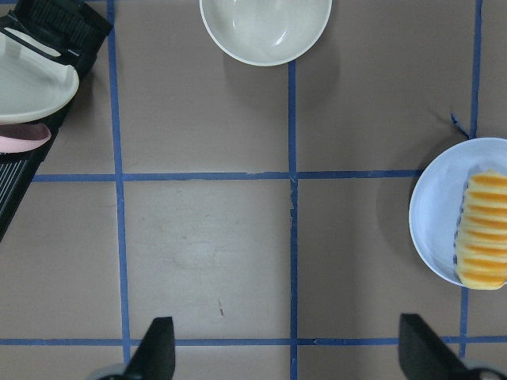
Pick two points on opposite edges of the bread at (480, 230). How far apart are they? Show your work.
Real size ~ 14.9 cm
Edge pixels: (480, 173), (480, 289)
Size in pixels = 289 - 173 = 116 px
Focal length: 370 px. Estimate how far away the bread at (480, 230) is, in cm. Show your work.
Depth = focal length * real size / size in pixels = 370 * 14.9 / 116 = 47.5 cm
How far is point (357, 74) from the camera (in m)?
0.486
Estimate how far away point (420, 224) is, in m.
0.500
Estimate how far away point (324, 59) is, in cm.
48.5
